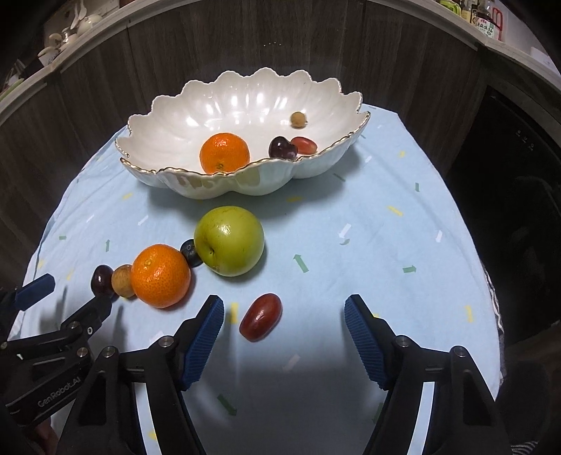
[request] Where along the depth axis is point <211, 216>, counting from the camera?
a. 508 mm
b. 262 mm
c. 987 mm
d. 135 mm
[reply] d
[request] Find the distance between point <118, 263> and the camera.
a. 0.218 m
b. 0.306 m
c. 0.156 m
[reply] c
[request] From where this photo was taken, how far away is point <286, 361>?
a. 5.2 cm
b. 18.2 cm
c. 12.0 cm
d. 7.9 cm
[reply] c
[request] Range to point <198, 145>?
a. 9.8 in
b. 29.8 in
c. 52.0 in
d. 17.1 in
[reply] a
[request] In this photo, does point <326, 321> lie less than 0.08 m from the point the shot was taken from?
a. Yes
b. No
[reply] b
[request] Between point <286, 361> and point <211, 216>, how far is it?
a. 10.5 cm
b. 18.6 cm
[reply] a
